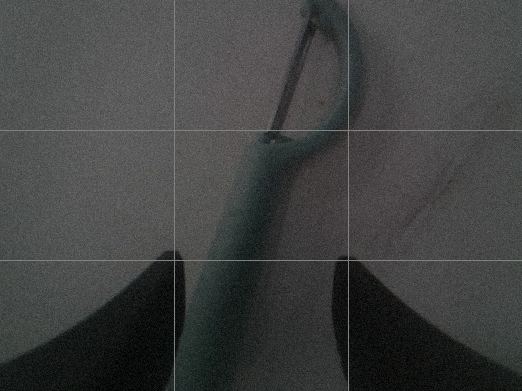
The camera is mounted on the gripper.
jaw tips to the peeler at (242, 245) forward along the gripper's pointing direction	3 centimetres
